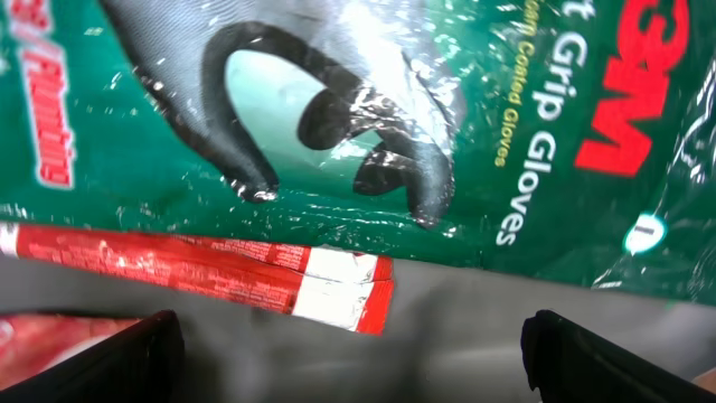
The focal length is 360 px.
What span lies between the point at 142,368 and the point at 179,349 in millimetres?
16

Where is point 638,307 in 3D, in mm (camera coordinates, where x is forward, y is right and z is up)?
(145, 113, -42)

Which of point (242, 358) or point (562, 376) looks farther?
point (242, 358)

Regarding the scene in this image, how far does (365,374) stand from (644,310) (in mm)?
116

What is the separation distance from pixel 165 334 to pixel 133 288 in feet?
0.142

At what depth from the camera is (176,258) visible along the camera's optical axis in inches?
4.50

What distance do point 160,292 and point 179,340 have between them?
0.110ft

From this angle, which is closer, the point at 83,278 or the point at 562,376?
the point at 562,376

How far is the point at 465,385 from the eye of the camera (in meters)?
0.143

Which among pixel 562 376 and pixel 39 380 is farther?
pixel 562 376

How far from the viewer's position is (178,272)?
4.51 inches

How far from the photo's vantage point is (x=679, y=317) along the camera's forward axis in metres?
0.146

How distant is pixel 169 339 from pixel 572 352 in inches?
3.73

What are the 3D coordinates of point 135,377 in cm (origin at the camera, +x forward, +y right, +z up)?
(7.7, -4.8, -3.8)

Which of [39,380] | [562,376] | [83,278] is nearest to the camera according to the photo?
[39,380]

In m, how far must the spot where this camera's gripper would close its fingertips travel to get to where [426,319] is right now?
0.051

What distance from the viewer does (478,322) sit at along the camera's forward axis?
0.462 ft

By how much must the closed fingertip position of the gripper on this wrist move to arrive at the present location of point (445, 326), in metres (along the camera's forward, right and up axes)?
(0.044, 0.034, -0.014)

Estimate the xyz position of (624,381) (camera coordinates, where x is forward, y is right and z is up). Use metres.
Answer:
(0.064, 0.047, -0.032)

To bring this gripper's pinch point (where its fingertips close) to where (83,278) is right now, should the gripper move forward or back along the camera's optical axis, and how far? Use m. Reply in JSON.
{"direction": "forward", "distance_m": 0.023}

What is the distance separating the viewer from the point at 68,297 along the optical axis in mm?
119

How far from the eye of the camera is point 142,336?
7.9cm

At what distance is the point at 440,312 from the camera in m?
0.137

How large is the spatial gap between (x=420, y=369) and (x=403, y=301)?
0.030 metres

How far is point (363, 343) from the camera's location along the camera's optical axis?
0.445 ft

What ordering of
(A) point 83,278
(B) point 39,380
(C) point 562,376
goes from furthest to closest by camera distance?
1. (A) point 83,278
2. (C) point 562,376
3. (B) point 39,380

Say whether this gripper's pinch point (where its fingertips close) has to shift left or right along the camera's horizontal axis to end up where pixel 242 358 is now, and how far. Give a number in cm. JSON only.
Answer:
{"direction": "left", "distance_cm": 4.2}
